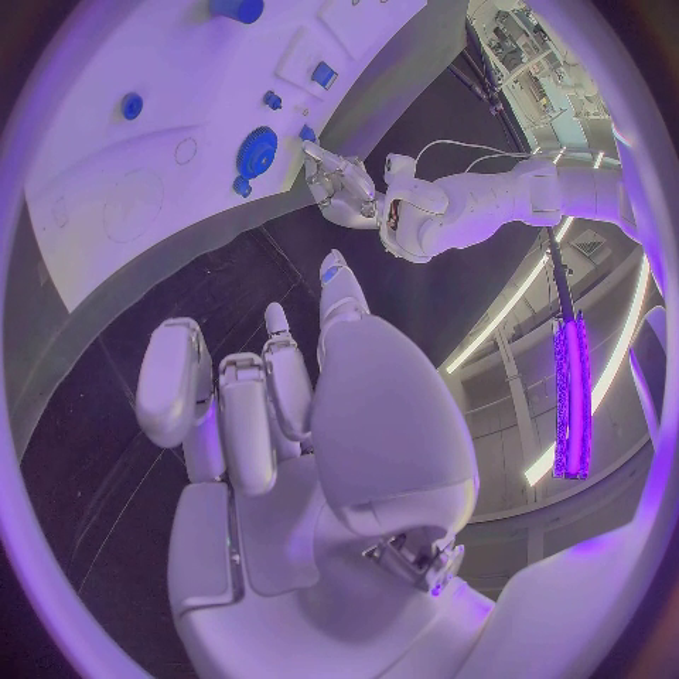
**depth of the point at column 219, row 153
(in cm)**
14.9 cm.

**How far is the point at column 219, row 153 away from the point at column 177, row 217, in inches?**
About 3.0 in apart.

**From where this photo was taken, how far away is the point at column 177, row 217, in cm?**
That's 15.9 cm.

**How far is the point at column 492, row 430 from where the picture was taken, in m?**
Roughly 2.064 m from the viewpoint.

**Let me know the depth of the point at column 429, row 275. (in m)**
Approximately 1.021 m.

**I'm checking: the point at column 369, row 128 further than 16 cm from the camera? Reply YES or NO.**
YES

